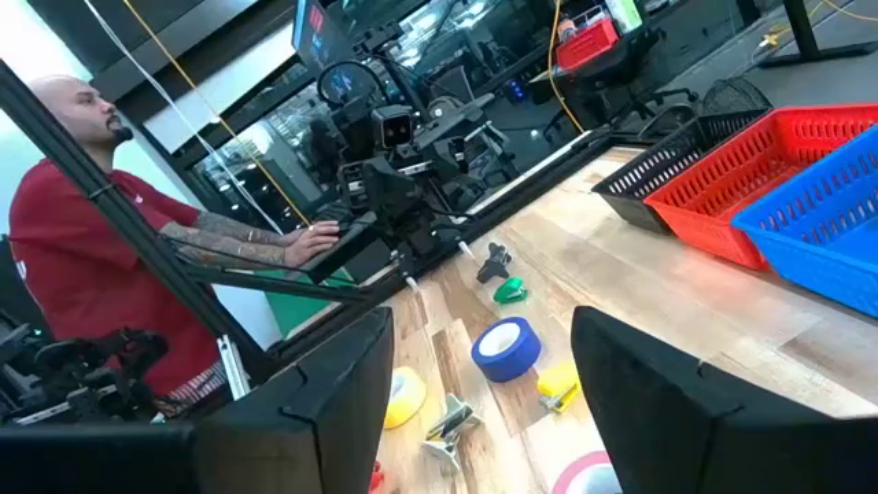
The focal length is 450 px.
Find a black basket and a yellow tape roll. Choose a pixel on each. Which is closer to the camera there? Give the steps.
Black basket: pixel (666, 159), depth ≈ 51.6 cm
Yellow tape roll: pixel (406, 384), depth ≈ 45.6 cm
Depths: 45.6 < 51.6
Closer: yellow tape roll
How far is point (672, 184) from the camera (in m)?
0.410
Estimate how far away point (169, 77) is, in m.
3.378
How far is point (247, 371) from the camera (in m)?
0.762
